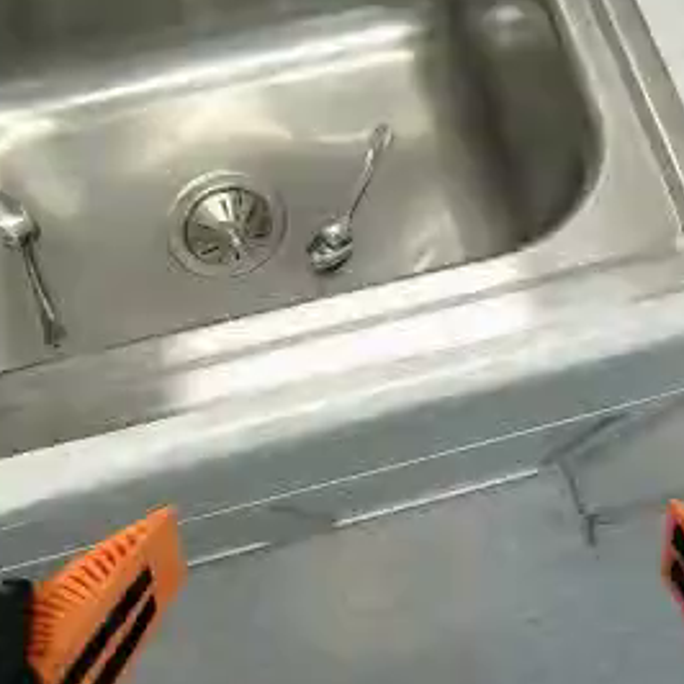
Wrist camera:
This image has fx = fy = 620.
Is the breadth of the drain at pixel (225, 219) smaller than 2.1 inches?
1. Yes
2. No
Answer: 2
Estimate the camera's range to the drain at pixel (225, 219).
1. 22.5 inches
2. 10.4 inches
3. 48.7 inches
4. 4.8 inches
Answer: 1
